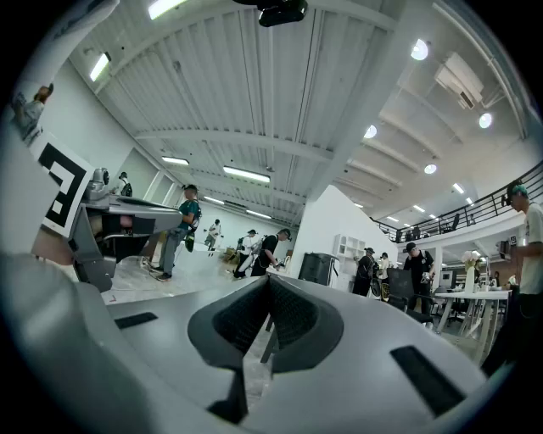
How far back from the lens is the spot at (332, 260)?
The estimated depth of the spot at (332, 260) from the camera is 8.0 feet.
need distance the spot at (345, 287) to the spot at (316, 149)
Going straight from the spot at (345, 287) to the spot at (316, 149) covers 11.5 feet.
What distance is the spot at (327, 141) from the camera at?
The distance between the lens and the spot at (327, 141) is 5.9 feet.
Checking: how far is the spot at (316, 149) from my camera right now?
The estimated depth of the spot at (316, 149) from the camera is 6.6 feet.
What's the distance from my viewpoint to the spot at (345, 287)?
The camera sees the spot at (345, 287) at a depth of 9.7 feet.
